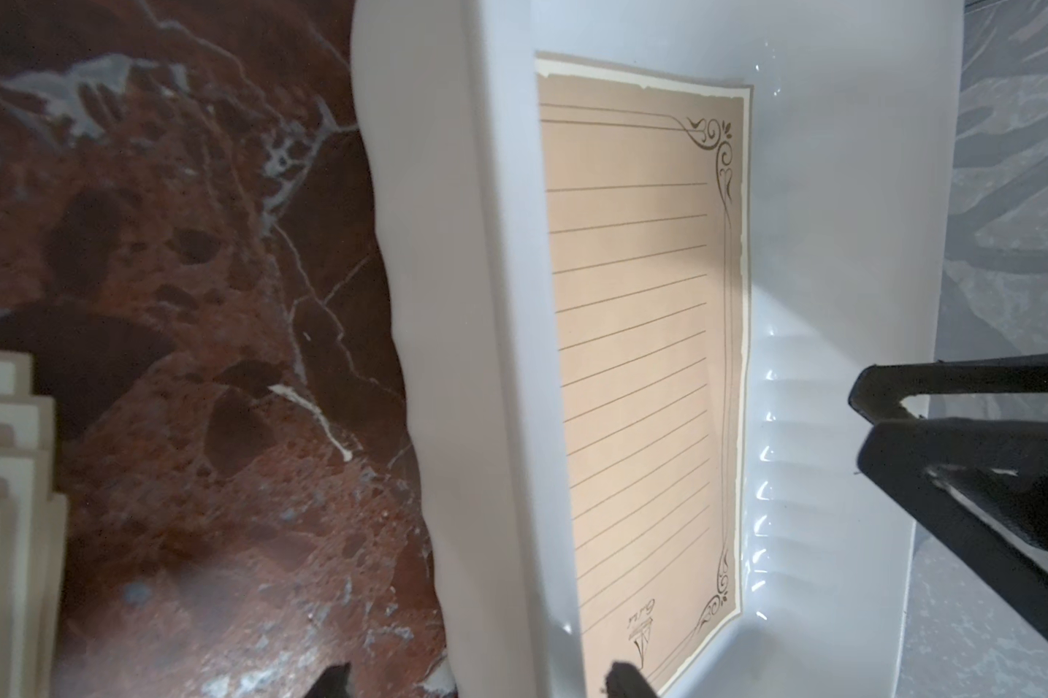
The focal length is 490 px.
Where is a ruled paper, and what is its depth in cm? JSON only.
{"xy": [641, 147], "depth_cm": 18.1}
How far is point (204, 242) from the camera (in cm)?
10.3
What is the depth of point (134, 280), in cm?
9.7
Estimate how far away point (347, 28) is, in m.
0.116
